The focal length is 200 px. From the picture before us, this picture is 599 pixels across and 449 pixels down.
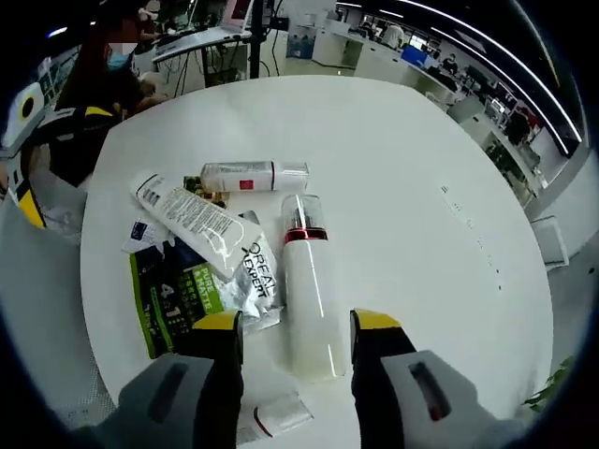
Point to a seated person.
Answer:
(104,76)

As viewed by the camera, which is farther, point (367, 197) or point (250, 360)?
point (367, 197)

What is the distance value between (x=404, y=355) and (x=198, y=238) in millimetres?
179

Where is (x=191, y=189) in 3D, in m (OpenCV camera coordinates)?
(-0.130, -0.044, 0.217)

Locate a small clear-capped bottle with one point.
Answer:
(252, 175)

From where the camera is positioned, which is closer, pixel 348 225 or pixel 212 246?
pixel 212 246

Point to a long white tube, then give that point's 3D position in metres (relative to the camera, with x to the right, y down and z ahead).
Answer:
(201, 224), at (-0.092, 0.000, 0.176)

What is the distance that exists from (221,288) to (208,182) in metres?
0.11

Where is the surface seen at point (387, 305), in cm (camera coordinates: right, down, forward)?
(9.7, 8.5, 18.2)

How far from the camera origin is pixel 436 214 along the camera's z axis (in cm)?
25.6

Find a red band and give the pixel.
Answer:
(306, 234)

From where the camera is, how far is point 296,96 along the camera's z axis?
1.219 ft

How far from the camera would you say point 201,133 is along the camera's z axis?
0.912ft

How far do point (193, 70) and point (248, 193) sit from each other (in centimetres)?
170.7

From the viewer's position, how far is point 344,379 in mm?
141

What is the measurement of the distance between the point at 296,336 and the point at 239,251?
0.09 metres

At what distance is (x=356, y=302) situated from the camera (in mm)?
181

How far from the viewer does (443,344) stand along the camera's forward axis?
160 millimetres

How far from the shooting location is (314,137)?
297 millimetres

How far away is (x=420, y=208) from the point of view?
0.841 ft

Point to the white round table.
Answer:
(412, 158)

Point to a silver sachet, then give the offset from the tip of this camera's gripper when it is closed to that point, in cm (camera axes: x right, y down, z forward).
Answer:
[254,279], offset (-5.1, -0.4, 5.0)

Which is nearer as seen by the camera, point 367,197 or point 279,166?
point 279,166
